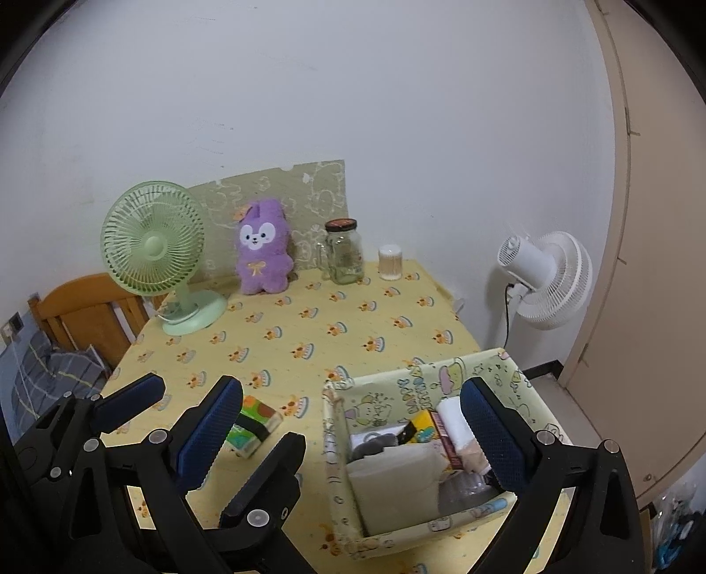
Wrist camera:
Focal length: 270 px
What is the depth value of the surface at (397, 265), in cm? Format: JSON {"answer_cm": 61.8}
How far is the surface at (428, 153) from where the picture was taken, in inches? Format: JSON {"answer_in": 23.5}
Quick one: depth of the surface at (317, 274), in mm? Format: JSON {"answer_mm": 690}
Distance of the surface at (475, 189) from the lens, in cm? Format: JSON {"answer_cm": 65.2}
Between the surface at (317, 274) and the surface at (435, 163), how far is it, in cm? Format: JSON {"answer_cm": 42.4}
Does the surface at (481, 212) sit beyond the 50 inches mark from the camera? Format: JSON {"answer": false}
